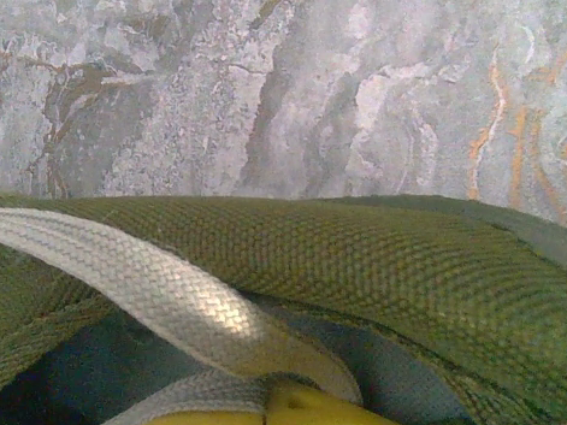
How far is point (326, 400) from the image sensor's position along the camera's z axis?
0.08 m

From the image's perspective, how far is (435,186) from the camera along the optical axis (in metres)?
0.10

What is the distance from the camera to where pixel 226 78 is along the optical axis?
0.425 ft

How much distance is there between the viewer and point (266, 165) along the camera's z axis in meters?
0.12

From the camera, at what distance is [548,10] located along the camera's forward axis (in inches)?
3.78

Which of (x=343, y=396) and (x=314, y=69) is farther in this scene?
(x=314, y=69)

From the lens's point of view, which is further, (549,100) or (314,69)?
(314,69)

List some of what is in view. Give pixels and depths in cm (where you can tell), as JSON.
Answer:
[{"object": "olive shoe", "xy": [381, 263], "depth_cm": 6.0}, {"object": "cream lace", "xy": [163, 293]}]

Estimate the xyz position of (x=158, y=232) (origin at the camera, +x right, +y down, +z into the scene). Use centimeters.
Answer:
(-1.8, 0.3, 6.7)

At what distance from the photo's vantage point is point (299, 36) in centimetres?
12.0

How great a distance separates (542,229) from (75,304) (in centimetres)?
7.0

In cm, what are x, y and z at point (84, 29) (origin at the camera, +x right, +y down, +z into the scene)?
(-6.7, -6.2, 15.7)

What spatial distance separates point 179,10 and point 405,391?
0.12 m

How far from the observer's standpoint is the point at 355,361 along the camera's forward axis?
83mm

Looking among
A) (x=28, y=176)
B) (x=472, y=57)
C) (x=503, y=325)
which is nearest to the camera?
(x=503, y=325)

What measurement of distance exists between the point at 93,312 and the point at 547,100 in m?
0.09

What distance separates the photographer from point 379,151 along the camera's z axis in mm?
109

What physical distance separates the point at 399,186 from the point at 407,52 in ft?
0.10
